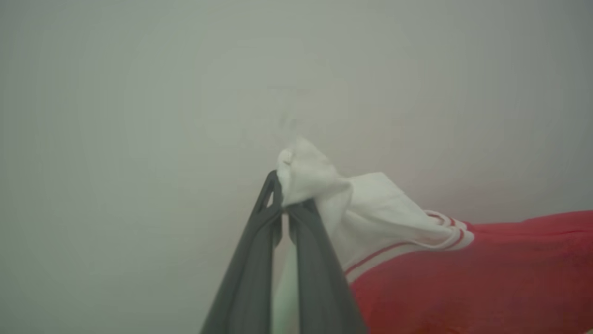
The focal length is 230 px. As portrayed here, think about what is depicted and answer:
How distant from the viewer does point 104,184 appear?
0.859ft

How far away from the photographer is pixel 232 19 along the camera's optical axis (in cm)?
21.4

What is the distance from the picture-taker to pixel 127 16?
0.21 metres

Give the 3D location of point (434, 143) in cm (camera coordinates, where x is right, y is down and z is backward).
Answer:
(16.2, -1.8, -26.2)

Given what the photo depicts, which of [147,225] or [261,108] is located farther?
[147,225]

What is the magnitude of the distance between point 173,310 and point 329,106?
1.230ft

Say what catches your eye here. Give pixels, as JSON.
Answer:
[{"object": "garment", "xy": [463, 278]}]

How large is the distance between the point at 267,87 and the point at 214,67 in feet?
0.18

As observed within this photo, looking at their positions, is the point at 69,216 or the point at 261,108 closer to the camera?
the point at 261,108

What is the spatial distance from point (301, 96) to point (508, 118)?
246 millimetres

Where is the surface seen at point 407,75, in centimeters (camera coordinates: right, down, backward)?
(11.8, -8.8, -23.7)

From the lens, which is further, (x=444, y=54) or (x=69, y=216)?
(x=69, y=216)

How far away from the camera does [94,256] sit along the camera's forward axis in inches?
11.66

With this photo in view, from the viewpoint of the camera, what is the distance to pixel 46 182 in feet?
0.85

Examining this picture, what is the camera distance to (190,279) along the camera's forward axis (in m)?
0.32

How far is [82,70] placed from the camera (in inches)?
8.70

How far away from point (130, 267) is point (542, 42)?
605 mm

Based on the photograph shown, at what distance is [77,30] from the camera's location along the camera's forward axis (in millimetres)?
209
